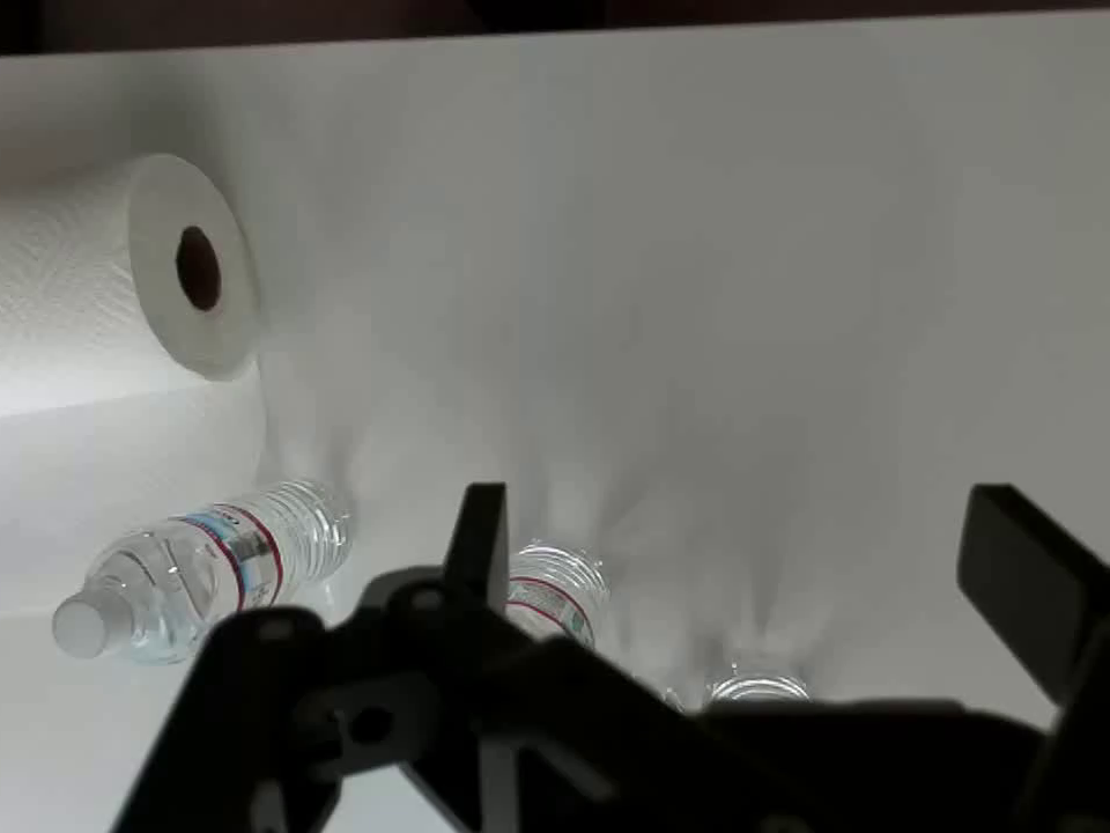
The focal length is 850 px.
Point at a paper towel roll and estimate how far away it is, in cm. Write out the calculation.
Location: (52, 296)
Edge pixels: (15, 192), (51, 406)
Span in the image = √((51 − 15)² + (406 − 192)²) = 217 px
Actual span ≈ 10.9 cm
Depth = focal length × actual span ÷ span in the image = 850 × 10.9 ÷ 217 = 42.7 cm
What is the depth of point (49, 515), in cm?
56.4
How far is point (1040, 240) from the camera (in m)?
0.462
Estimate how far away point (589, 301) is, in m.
0.500
